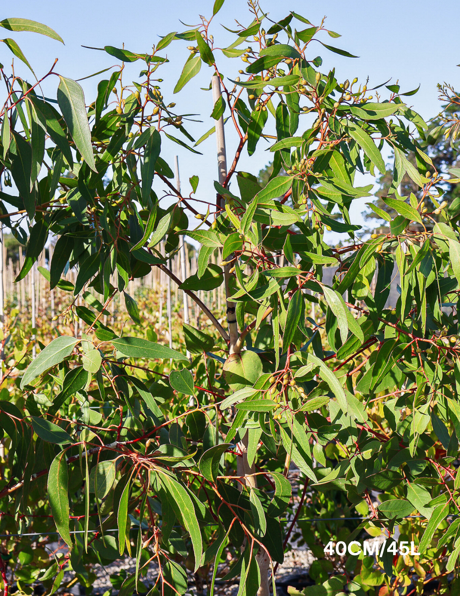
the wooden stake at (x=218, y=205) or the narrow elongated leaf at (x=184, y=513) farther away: wooden stake
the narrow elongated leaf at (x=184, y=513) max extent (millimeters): 133
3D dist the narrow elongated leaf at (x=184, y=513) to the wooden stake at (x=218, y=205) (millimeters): 475
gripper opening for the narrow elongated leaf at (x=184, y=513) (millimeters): 26
